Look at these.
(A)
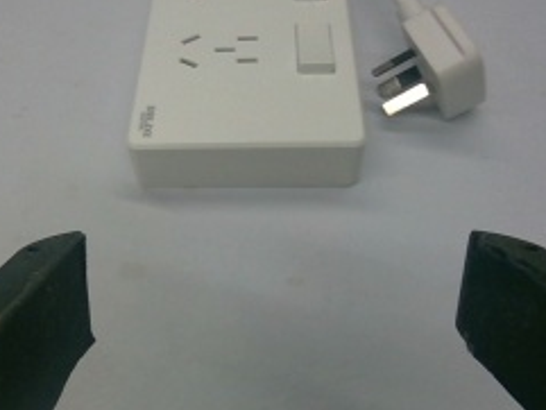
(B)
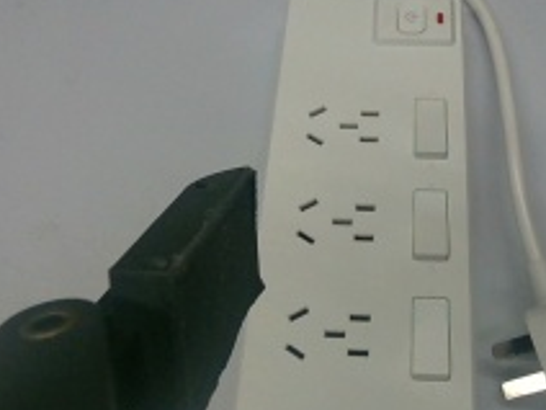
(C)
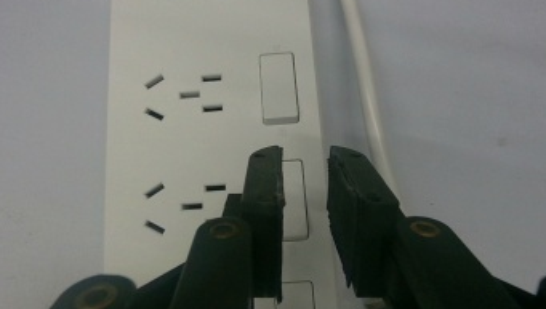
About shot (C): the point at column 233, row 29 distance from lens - 14.3 cm
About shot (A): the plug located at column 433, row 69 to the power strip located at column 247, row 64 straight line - 6.9 cm
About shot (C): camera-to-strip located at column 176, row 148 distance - 13.4 cm
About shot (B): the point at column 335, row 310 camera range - 21.3 cm
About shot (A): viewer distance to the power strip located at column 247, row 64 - 19.5 cm
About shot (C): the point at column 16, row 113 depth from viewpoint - 16.6 cm
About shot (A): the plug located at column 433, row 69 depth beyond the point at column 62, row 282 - 10.6 cm
